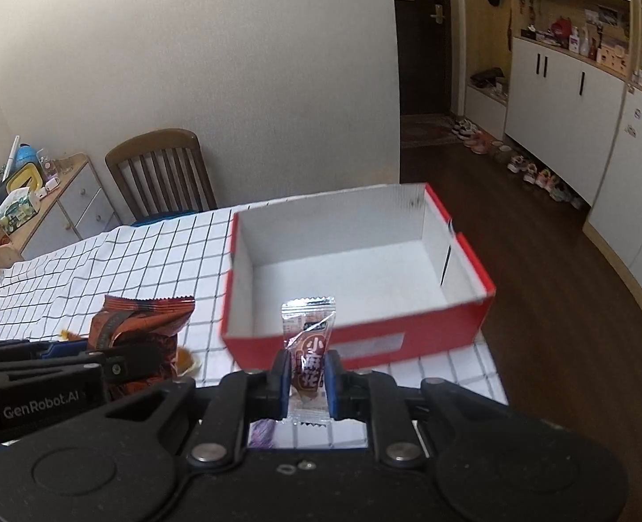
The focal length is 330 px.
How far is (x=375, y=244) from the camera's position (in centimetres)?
51.4

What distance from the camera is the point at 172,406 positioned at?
2.76 inches

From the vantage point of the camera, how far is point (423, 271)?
0.472 meters

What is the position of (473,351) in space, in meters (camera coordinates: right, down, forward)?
(0.191, 0.109, 0.369)

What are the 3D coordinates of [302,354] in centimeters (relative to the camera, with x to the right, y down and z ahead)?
(-0.8, 4.2, 14.6)

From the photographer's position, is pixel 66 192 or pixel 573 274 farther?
pixel 573 274

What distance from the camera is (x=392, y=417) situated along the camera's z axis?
0.230 feet

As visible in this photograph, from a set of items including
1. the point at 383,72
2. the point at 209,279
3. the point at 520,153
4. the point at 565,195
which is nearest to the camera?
the point at 209,279

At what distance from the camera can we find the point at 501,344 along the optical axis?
45.84 inches

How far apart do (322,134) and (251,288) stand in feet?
3.114

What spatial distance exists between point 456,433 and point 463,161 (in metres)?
2.498

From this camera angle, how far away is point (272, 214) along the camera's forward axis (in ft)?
1.492

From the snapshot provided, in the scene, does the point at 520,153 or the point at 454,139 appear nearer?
the point at 520,153

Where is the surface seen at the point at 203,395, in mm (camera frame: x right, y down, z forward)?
(-33, 38, 84)

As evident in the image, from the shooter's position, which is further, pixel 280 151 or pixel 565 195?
pixel 565 195

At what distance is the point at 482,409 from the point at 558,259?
1.839m

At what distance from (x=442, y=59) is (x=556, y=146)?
55.70 inches

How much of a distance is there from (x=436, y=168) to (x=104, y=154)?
2.009 m

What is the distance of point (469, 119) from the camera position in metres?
2.570

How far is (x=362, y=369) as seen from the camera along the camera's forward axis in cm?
37.1

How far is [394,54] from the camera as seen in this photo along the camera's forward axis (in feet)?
3.433

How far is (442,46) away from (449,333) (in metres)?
2.983

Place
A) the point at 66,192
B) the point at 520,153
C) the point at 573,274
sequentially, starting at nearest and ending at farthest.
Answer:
the point at 66,192, the point at 573,274, the point at 520,153
